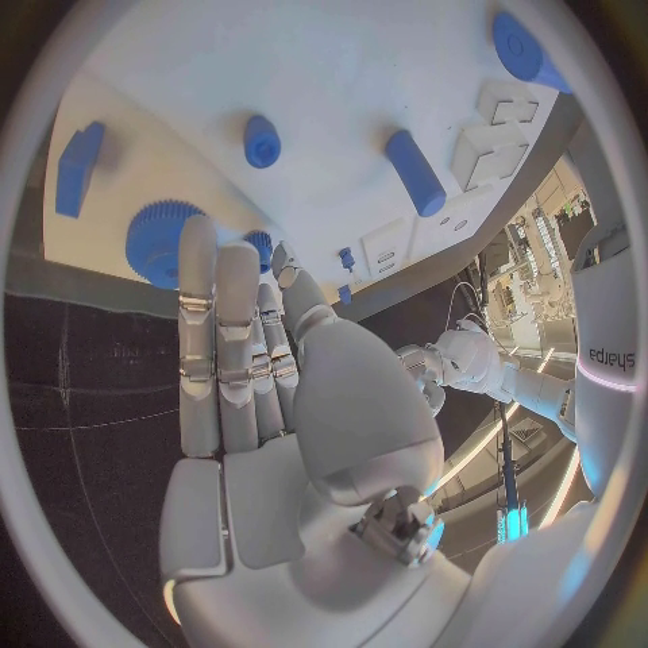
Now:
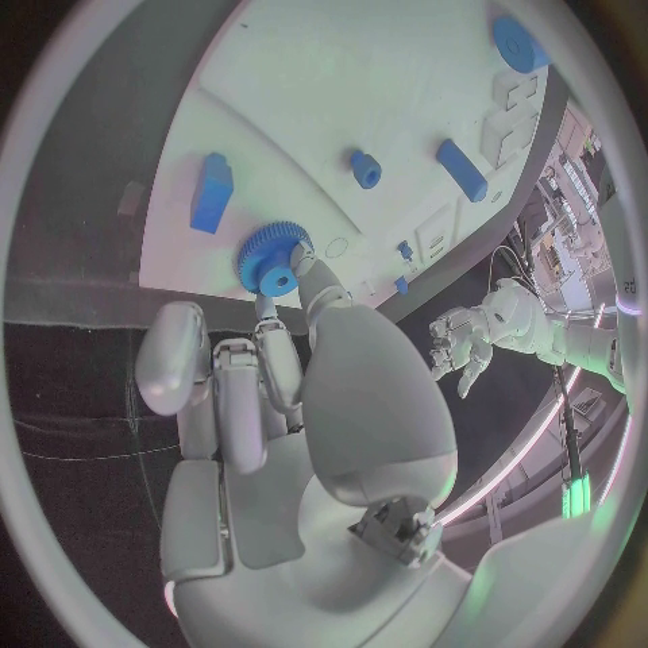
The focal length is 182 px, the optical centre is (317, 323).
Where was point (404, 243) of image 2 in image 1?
[346, 250]
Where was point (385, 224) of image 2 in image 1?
[312, 224]
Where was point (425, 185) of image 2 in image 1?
[368, 186]
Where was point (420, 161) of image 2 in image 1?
[360, 150]
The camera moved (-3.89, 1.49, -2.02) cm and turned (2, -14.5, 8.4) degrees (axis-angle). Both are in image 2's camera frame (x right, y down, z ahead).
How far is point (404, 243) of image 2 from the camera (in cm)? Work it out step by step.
Same point in image 1: (346, 250)
Lens distortion: too large to triangulate
Estimated depth ~ 19.9 cm
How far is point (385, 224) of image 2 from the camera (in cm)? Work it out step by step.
Same point in image 1: (312, 224)
Lens distortion: too large to triangulate
Estimated depth ~ 14.2 cm
